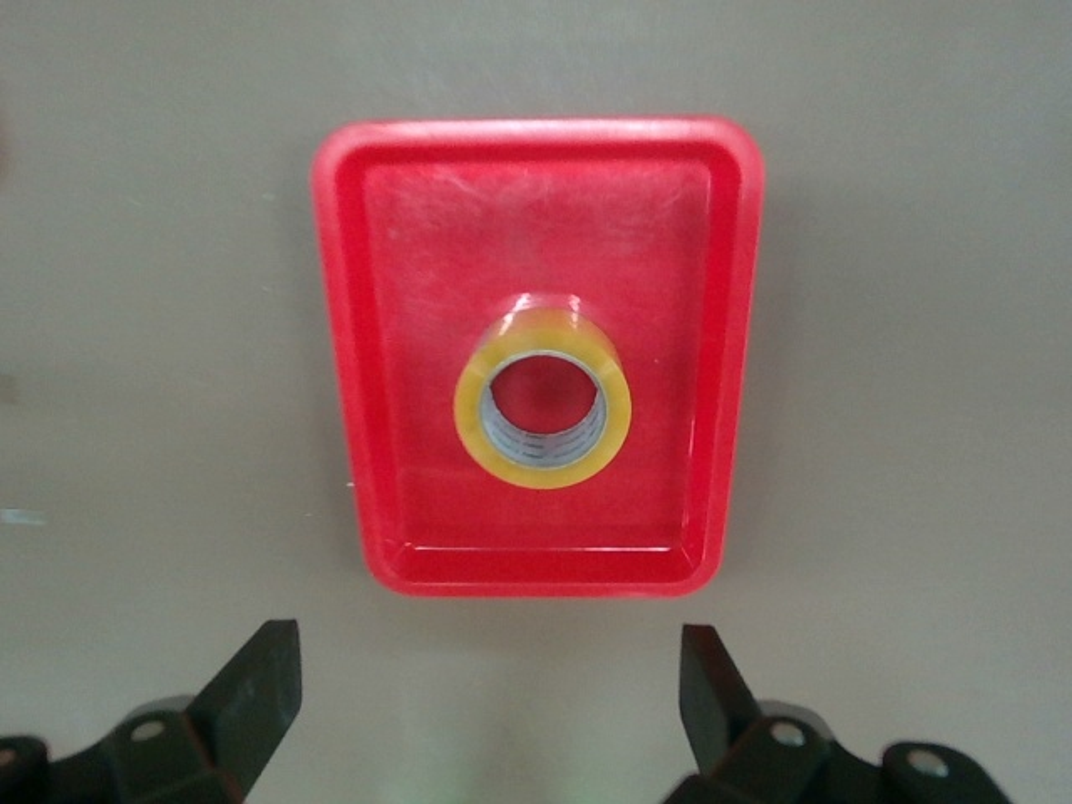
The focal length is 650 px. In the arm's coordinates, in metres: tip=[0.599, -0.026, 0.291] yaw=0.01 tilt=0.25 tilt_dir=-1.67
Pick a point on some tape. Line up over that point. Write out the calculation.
Tape: at (526, 459)
Where the gripper would land: (529, 355)
Gap right in the picture ≈ -0.003 m
Gap up in the picture ≈ -0.075 m
Picture right, in the arm's axes = (cos(yaw), sin(yaw)) = (cos(0.01), sin(0.01)) = (1.000, 0.010)
Picture up, in the arm's axes = (-sin(yaw), cos(yaw)) = (-0.010, 1.000)
Move = gap right · picture right + gap up · picture up = -0.003 · (1.000, 0.010) + (-0.075) · (-0.010, 1.000) = (-0.002, -0.075) m
New position = tip + move = (0.599, -0.026) + (-0.002, -0.075) = (0.597, -0.101) m
Distance to move = √((-0.002)² + (-0.075)²) = 0.075 m
Lined up before the move (within 0.02 m)? 0.075 ≥ 0.02, so no
